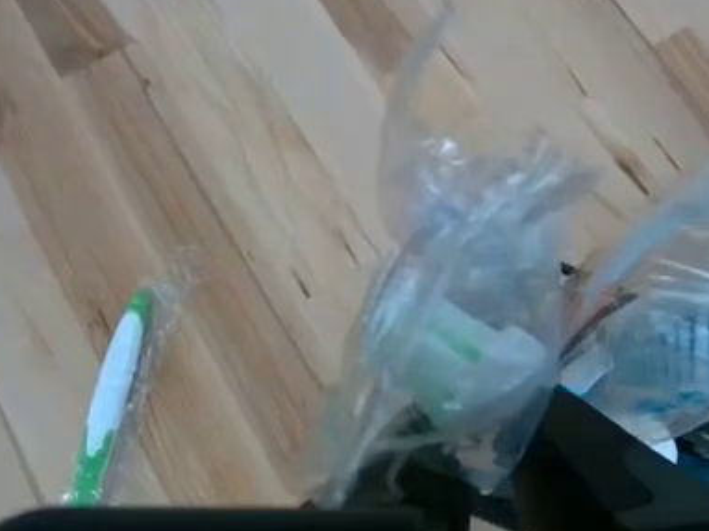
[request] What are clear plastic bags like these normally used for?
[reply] They are normally used to hold and protect items while keeping them visible.
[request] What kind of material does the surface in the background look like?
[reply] It looks like light-coloured wood with a visible grain.
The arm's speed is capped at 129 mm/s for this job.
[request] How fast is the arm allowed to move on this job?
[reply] It may move at up to 129 mm/s.
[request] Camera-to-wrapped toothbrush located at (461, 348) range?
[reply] ~8.1 cm.
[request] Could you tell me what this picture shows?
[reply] A green-and-white item in clear wrapping lies on a light wooden surface, next to clear plastic bags with things inside and some black parts along the bottom edge.
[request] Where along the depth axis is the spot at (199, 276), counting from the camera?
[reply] ~28.7 cm.
